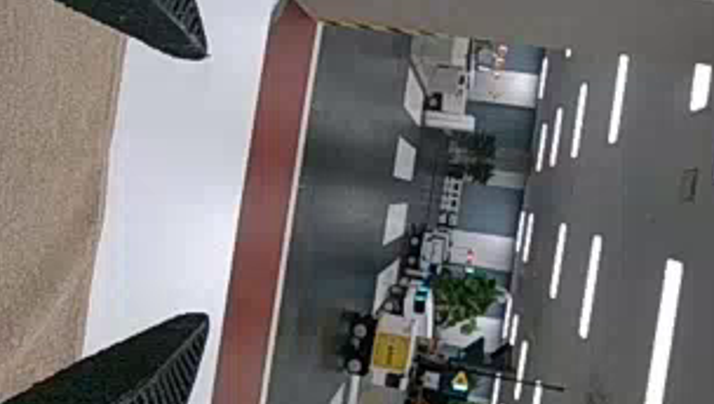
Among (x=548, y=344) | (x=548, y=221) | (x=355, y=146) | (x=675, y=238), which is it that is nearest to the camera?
(x=675, y=238)

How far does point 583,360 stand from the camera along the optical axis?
593.7 centimetres

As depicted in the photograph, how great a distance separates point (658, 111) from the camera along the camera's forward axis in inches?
177.41

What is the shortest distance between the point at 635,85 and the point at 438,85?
3735 millimetres

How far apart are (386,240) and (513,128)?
8.16 m

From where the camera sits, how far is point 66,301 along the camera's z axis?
397mm

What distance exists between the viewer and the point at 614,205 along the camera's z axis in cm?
557.1

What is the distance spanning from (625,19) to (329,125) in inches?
83.57

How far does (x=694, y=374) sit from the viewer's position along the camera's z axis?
10.395ft

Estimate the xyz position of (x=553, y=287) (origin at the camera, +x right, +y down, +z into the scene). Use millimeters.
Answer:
(3294, 1441, 8315)

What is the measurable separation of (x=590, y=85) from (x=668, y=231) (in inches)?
175.55

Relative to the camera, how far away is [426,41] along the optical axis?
267.91 inches

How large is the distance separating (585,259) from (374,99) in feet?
12.20

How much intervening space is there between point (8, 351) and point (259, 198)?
2373mm

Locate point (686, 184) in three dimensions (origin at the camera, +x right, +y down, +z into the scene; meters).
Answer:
(2.501, -0.130, 3.615)

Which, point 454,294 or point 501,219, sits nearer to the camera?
point 454,294

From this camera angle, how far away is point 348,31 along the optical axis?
149.31 inches

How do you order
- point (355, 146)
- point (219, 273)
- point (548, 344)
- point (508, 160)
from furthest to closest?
point (508, 160) > point (548, 344) > point (355, 146) > point (219, 273)

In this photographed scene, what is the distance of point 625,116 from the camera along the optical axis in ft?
18.45

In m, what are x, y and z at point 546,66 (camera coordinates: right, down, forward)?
(4.833, -3.454, 12.491)

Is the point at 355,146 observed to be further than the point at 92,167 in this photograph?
Yes

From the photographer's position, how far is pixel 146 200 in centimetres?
46.5

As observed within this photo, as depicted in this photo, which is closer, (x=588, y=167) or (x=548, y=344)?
(x=588, y=167)
